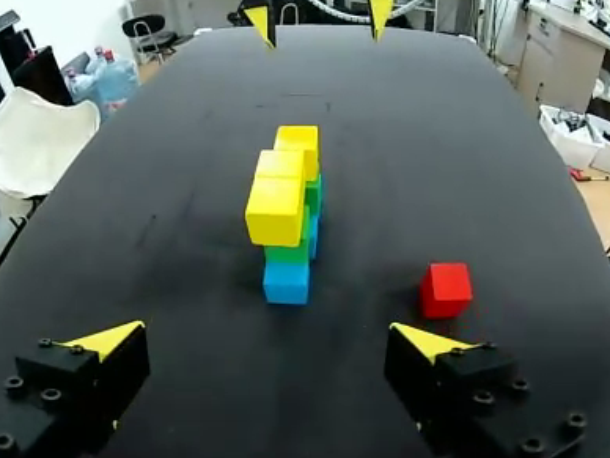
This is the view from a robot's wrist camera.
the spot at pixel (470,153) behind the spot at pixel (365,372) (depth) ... 14.6 centimetres
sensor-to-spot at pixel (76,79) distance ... 150.0 centimetres
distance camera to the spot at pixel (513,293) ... 24.4 centimetres
